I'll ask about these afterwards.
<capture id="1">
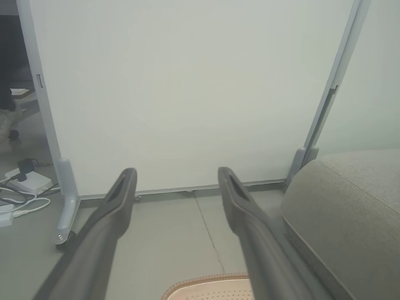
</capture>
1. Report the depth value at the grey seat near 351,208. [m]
0.485
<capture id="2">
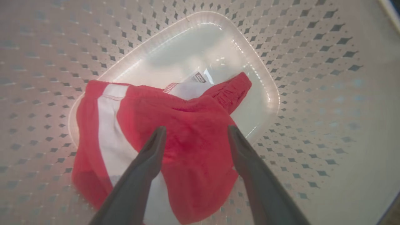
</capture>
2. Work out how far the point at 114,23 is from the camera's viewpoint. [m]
0.152
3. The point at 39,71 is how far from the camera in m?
0.131
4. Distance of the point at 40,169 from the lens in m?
0.133
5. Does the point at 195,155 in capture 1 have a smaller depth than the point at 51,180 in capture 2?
no
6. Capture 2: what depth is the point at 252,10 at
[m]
0.154
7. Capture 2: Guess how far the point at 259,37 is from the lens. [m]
0.171
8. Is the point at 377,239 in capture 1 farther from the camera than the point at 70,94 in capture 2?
yes
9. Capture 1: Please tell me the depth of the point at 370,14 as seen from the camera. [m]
0.724
